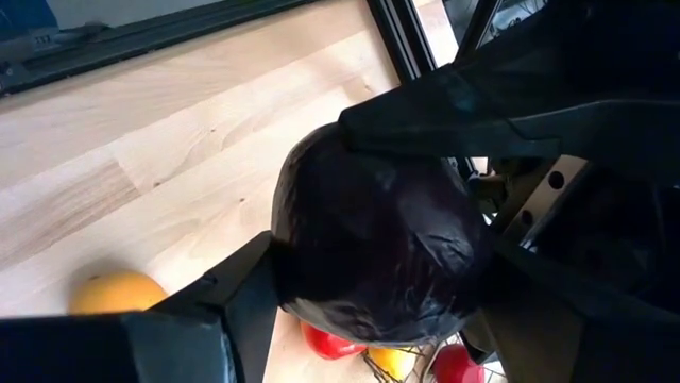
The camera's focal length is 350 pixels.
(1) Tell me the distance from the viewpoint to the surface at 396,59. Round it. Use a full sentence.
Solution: The surface at 396,59 is at a depth of 49 centimeters.
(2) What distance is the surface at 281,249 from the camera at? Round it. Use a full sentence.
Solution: From where the picture was taken, the surface at 281,249 is about 9 centimeters away.
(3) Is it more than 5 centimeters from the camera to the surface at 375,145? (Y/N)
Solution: Y.
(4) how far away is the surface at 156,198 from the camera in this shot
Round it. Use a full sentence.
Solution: In camera coordinates, the surface at 156,198 has a depth of 28 centimeters.
